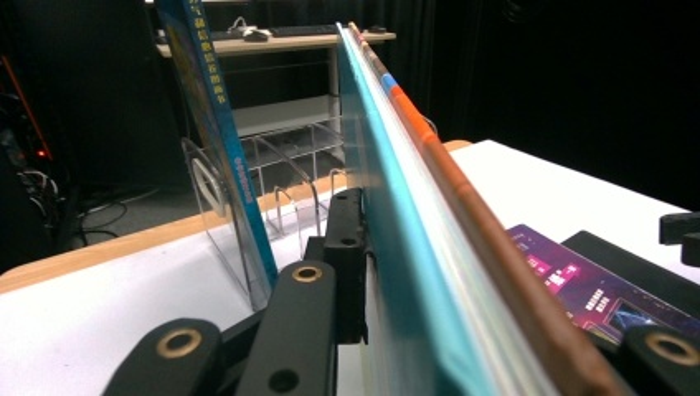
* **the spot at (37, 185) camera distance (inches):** 56
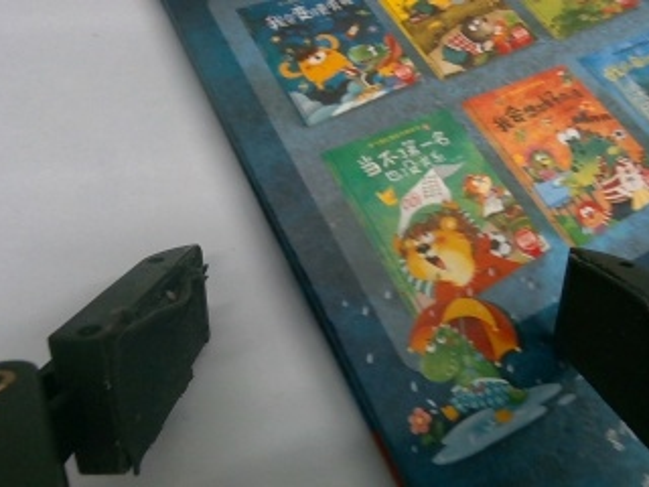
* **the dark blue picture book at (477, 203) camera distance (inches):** 5
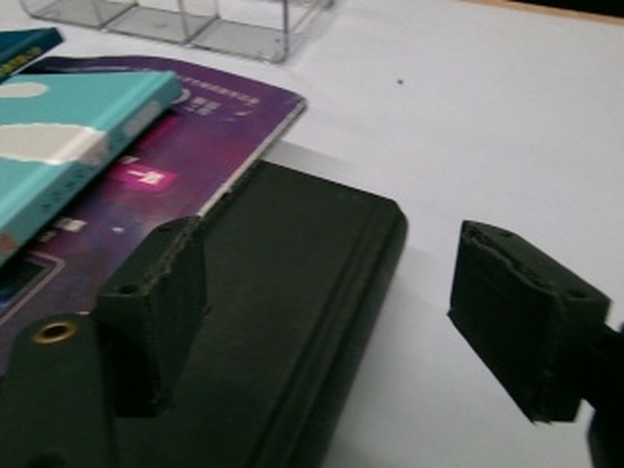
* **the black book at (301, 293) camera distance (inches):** 5
